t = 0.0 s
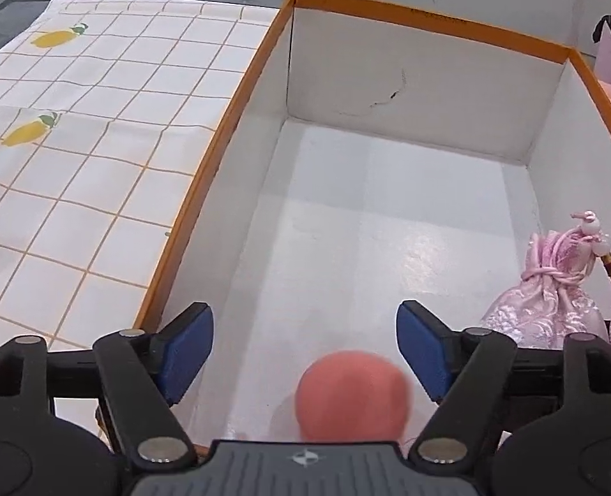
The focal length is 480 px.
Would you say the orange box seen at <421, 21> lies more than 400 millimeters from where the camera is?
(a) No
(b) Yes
(a) No
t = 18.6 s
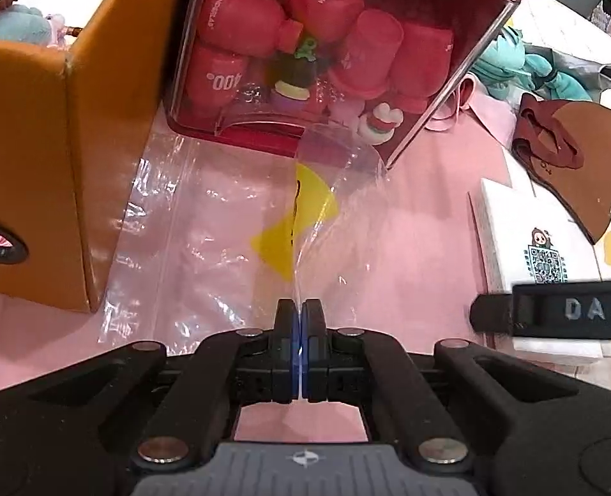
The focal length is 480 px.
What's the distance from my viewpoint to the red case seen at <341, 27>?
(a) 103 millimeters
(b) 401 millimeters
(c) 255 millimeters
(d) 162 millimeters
(d) 162 millimeters
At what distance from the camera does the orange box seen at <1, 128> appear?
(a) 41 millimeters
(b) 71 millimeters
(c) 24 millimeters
(b) 71 millimeters
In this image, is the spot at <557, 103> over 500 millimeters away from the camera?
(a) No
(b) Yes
(a) No
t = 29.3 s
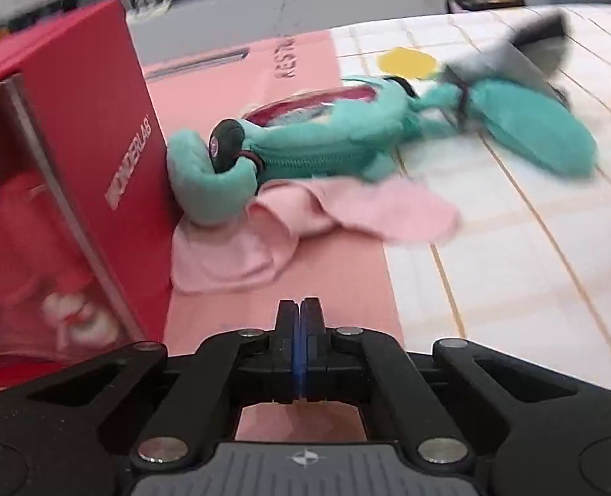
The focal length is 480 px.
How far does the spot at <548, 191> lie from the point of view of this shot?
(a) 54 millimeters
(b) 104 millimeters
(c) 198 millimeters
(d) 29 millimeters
(c) 198 millimeters
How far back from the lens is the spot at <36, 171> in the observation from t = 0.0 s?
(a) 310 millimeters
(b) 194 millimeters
(a) 310 millimeters
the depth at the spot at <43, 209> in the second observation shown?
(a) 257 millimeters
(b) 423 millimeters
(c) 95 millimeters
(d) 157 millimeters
(c) 95 millimeters
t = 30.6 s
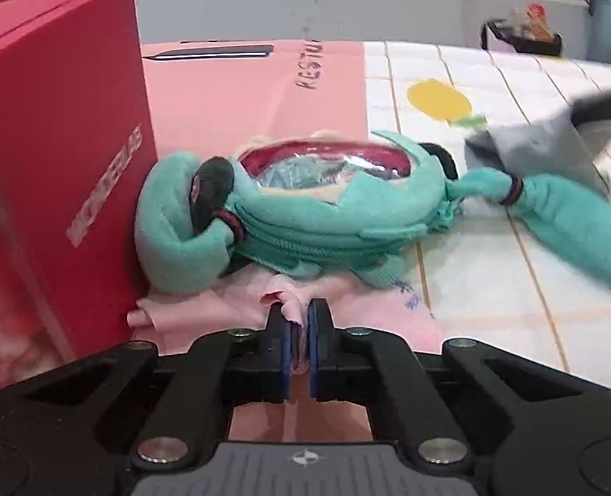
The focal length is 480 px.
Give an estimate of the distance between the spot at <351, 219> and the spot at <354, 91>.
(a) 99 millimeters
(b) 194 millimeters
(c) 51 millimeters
(b) 194 millimeters
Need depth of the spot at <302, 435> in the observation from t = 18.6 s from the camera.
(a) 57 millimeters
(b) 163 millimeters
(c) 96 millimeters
(b) 163 millimeters
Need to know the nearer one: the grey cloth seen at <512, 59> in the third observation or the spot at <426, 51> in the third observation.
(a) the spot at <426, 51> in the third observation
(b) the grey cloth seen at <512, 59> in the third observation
(b) the grey cloth seen at <512, 59> in the third observation
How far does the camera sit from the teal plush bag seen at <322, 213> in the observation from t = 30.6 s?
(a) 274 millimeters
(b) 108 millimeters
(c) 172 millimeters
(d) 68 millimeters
(c) 172 millimeters
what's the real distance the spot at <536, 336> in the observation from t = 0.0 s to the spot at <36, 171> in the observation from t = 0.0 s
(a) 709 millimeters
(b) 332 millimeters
(b) 332 millimeters
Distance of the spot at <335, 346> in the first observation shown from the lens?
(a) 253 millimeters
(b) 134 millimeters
(a) 253 millimeters
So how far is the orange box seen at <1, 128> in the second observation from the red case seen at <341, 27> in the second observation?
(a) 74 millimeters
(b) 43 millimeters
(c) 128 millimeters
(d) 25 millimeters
(c) 128 millimeters
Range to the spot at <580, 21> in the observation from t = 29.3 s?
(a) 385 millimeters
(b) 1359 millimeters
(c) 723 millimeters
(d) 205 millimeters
(a) 385 millimeters
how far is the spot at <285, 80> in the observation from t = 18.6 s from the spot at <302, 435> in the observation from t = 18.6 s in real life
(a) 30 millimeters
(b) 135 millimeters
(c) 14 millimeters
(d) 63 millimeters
(b) 135 millimeters
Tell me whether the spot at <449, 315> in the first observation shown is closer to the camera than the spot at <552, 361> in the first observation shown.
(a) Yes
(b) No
(b) No
